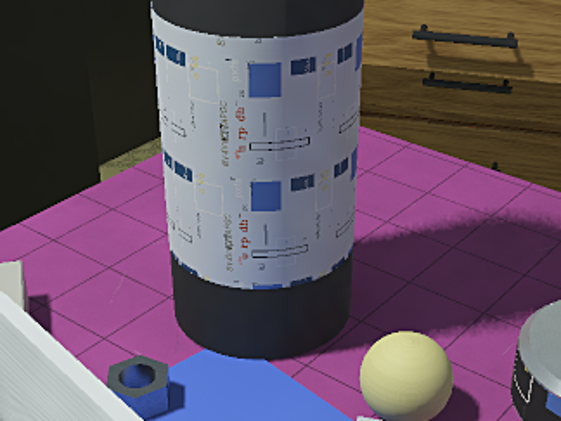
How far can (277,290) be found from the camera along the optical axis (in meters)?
0.442

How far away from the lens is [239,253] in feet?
1.419

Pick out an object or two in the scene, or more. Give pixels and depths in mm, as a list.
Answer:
- ball (406, 378): 400 mm
- nut (141, 378): 441 mm

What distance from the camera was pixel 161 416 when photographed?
427 mm

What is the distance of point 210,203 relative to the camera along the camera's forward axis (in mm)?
425

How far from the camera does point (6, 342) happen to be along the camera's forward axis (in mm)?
352

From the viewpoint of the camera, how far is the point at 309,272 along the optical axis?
443 mm
